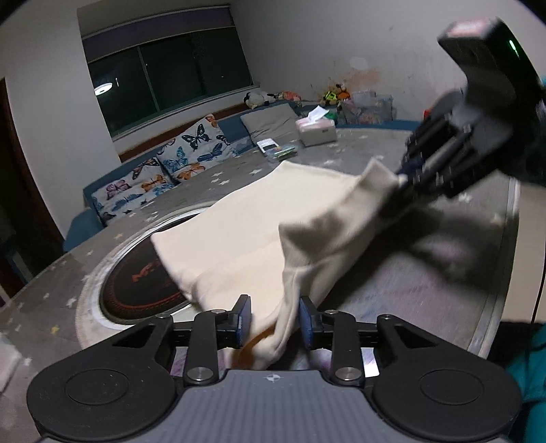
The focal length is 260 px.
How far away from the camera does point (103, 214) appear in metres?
1.547

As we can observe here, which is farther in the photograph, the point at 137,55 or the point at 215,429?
the point at 137,55

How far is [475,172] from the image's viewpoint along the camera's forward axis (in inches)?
5.05

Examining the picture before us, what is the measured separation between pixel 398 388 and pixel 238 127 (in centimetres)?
247.4

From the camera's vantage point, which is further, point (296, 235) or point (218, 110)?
point (218, 110)

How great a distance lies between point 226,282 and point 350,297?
0.101 metres

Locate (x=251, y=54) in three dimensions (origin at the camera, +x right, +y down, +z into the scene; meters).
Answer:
(-0.311, -2.481, 2.719)

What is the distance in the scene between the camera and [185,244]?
1.080ft

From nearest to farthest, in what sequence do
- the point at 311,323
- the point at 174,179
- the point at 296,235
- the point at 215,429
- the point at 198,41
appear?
the point at 215,429 → the point at 311,323 → the point at 296,235 → the point at 174,179 → the point at 198,41

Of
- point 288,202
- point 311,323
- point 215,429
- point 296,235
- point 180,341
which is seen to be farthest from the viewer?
point 288,202

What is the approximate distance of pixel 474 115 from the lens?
139 mm

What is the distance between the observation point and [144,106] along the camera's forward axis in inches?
91.03

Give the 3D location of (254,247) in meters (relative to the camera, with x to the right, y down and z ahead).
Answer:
(-0.022, 0.008, 0.278)

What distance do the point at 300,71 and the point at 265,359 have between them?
302.3 centimetres

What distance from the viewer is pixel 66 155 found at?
1449 mm

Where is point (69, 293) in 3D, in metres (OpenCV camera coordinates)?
(-0.348, 0.091, 0.318)

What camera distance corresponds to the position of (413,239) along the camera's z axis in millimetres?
221

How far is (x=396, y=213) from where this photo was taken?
20.8cm

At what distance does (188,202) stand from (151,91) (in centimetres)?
274.8

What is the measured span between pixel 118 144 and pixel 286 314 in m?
2.645

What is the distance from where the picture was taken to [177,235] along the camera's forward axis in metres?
0.356

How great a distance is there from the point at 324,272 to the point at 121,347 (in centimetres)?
13.5
